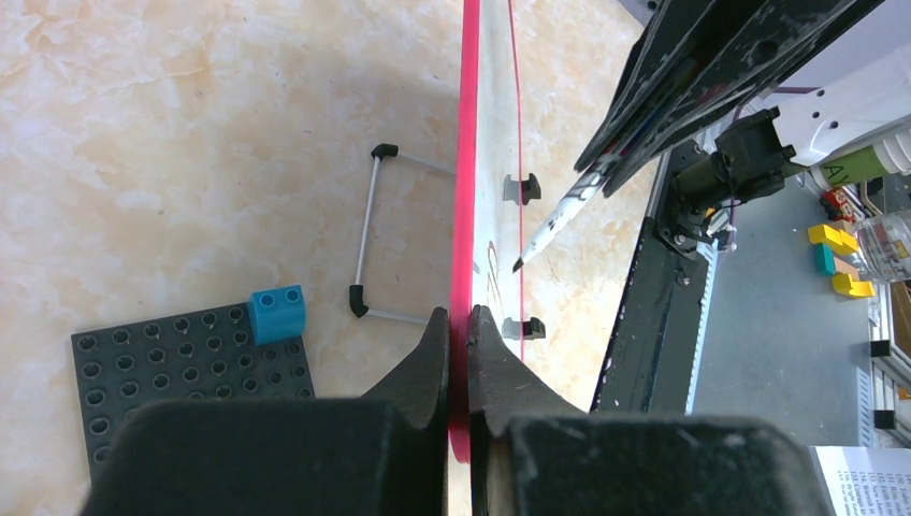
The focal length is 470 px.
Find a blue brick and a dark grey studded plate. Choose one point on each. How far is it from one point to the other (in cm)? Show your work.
Blue brick: pixel (278, 312), depth ≈ 29.9 cm
Dark grey studded plate: pixel (194, 376), depth ≈ 29.2 cm
Offset across the image ≈ 6.5 cm
Depth offset = 29.9 - 29.2 = 0.7 cm
Distance = √(offset across the image² + depth offset²) = √(6.5² + 0.7²) = 6.5 cm
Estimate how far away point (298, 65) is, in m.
0.40
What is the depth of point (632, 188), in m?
0.59
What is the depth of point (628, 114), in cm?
19.4
